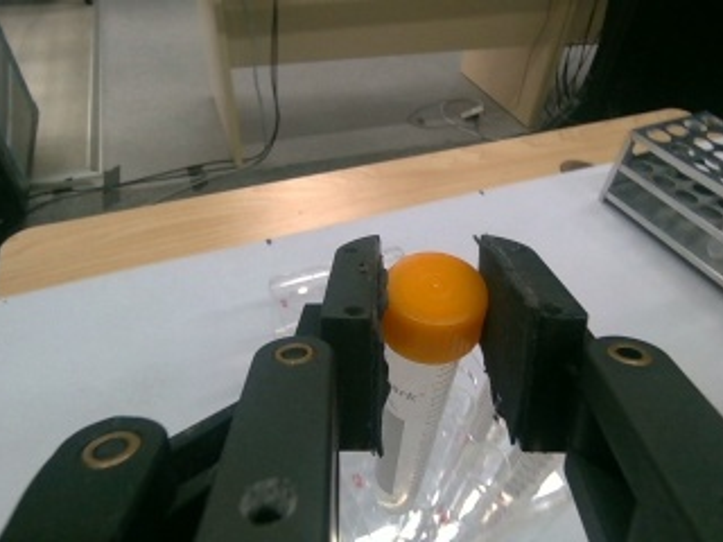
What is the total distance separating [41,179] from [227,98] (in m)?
0.633

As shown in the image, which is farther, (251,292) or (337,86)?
(337,86)

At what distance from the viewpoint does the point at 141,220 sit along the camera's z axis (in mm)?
430

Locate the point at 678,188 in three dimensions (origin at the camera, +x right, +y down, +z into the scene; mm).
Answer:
(262, -68, 393)

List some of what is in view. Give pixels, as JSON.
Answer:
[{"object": "held orange-capped clear plastic tube", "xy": [421, 339]}]

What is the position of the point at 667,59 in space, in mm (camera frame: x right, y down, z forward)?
(827, -571, 1285)

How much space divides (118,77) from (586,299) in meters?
2.281

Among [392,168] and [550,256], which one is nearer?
[550,256]

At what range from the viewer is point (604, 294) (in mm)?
365

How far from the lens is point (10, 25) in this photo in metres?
2.438

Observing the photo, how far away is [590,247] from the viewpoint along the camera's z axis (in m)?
0.403

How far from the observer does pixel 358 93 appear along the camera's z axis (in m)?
2.114

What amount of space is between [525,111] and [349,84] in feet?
2.532

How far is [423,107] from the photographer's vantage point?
205.5cm

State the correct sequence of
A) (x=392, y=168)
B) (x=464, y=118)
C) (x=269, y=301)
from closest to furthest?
(x=269, y=301), (x=392, y=168), (x=464, y=118)

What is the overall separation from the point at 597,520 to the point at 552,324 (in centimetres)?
2.8

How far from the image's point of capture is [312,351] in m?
0.073

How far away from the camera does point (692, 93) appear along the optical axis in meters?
1.232
